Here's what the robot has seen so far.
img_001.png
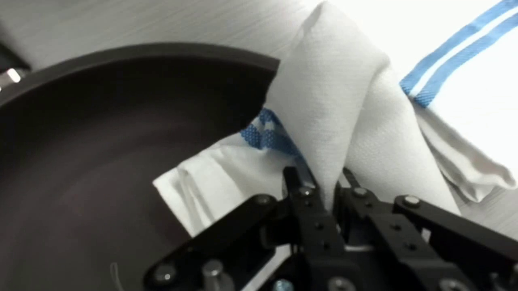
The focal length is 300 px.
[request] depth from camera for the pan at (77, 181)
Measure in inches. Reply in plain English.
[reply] The pan at (77, 181) sits about 7.4 inches away.
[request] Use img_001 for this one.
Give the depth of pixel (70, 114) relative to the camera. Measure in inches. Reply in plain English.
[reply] About 6.8 inches from the camera.
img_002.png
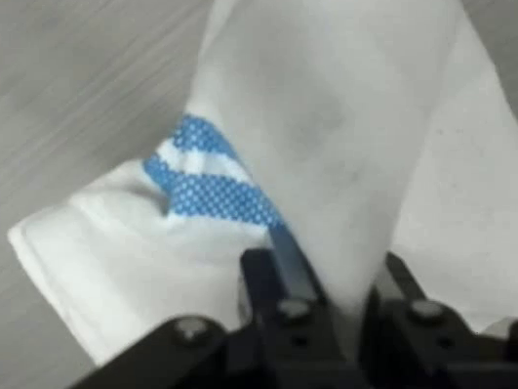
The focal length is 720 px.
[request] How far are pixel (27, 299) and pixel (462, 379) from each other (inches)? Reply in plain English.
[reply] Around 12.0 inches, point to point.
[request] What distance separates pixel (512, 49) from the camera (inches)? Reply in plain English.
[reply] 11.6 inches or so.
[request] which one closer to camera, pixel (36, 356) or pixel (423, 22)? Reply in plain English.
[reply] It looks like pixel (423, 22) is nearer.
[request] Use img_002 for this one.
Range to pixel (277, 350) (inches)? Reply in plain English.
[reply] Around 4.6 inches.
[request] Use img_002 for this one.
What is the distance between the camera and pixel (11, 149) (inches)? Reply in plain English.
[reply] The depth is 12.2 inches.
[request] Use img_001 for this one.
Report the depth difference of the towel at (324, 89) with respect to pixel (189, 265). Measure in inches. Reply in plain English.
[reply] My estimate is 2.0 inches.
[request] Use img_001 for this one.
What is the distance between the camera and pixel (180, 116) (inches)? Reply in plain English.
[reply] It's about 7.5 inches away.
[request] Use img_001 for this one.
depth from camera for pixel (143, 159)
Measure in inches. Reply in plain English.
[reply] I'd say 7.6 inches.
